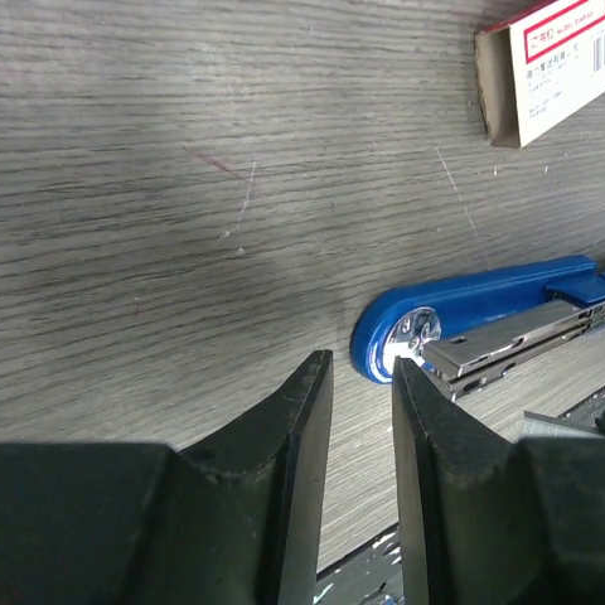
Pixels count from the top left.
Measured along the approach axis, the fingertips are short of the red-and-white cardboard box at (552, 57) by 7.7 cm.
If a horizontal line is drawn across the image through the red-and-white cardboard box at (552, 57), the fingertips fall below it.
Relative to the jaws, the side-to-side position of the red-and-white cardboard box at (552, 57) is 6.0 cm right.
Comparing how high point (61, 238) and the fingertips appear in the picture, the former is higher.
